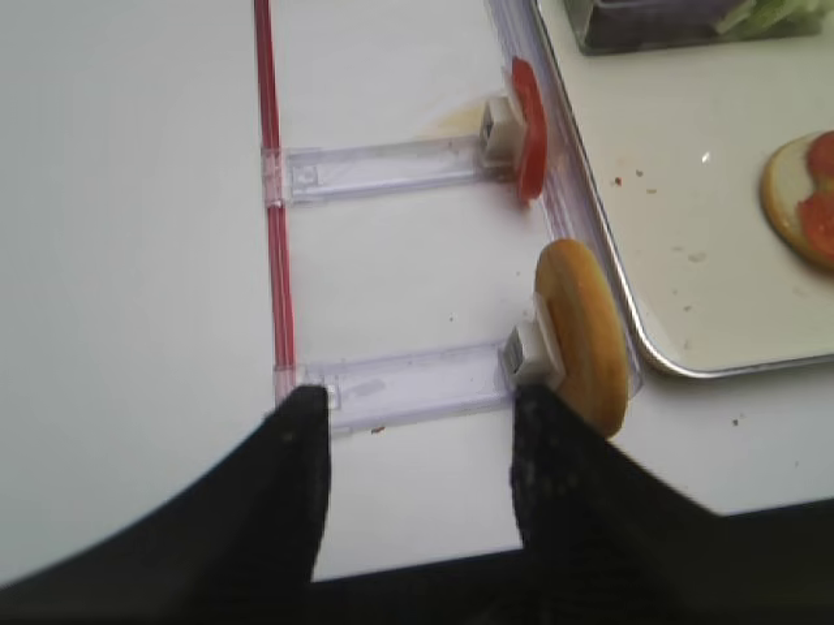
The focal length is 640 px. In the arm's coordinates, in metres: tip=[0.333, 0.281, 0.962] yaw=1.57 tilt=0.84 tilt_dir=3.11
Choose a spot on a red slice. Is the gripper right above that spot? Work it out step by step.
Red slice: at (815, 235)
Where the gripper would land: (405, 535)
Gap right in the picture ≈ 0.233 m
Gap up in the picture ≈ 0.155 m
Picture right, in the arm's axes = (cos(yaw), sin(yaw)) = (cos(1.57), sin(1.57)) = (0.001, 1.000)
Picture up, in the arm's axes = (-sin(yaw), cos(yaw)) = (-1.000, 0.001)
Move = gap right × picture right + gap up × picture up = 0.233 × (0.001, 1.000) + 0.155 × (-1.000, 0.001) = (-0.155, 0.233) m
New position = tip + move = (0.333, 0.281) + (-0.155, 0.233) = (0.178, 0.514) m
Distance to move = √((-0.155)² + 0.233²) = 0.280 m
Lined up (within 0.02 m)? 0.280 ≥ 0.02, so no
